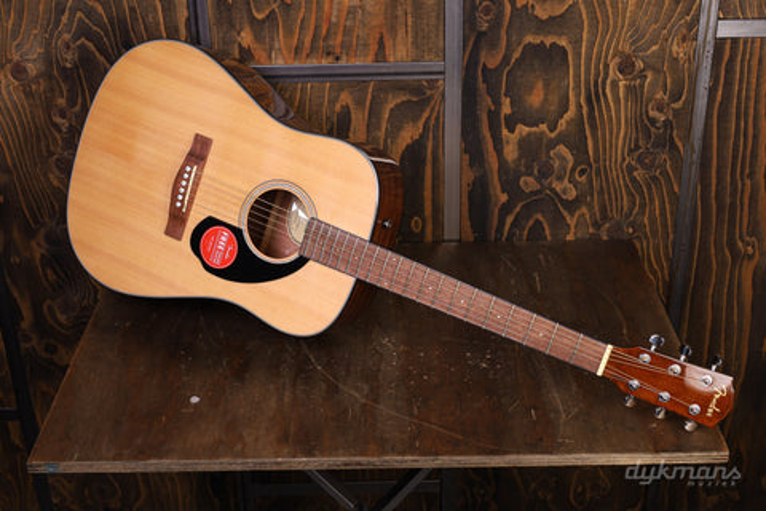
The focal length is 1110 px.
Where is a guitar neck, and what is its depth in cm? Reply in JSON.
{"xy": [450, 296], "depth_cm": 155.4}
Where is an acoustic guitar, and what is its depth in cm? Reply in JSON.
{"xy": [283, 222], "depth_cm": 165.0}
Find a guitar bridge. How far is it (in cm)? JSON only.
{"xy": [187, 186], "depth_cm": 163.6}
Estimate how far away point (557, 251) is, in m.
1.858
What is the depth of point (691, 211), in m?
1.878
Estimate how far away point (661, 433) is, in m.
1.447
